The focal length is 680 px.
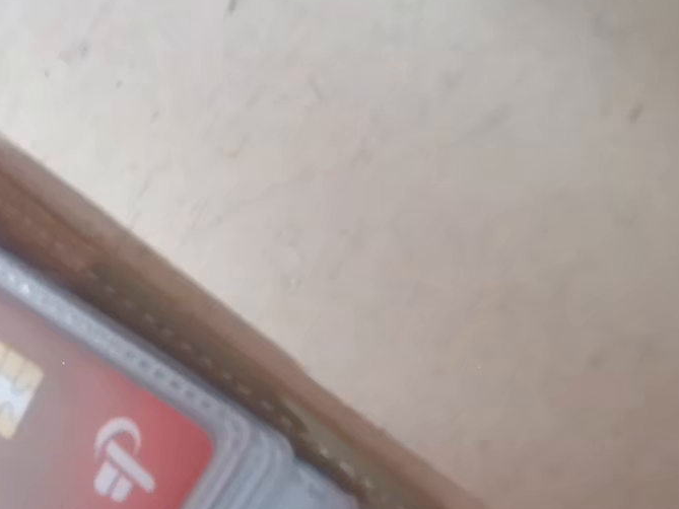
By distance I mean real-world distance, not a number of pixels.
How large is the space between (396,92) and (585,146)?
0.02 m

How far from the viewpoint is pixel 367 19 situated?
0.271ft

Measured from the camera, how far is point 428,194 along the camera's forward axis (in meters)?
0.09

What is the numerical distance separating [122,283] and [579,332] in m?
0.05

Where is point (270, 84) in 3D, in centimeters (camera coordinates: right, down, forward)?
(-0.9, -1.9, 8.4)

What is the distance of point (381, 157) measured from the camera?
0.278 feet

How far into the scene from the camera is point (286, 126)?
84 millimetres

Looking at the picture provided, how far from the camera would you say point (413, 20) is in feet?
0.27

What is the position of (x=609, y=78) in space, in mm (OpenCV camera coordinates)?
(26, -17, 84)

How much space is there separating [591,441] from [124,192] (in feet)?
0.20

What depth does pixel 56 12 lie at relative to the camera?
8.2 cm

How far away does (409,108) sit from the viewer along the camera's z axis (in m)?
0.08

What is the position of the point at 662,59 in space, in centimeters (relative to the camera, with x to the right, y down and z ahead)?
(3.0, -1.8, 8.4)

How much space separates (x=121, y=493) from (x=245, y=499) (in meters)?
0.02

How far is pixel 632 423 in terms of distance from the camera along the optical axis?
0.292ft

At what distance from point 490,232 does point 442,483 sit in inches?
1.15

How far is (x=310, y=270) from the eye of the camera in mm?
87
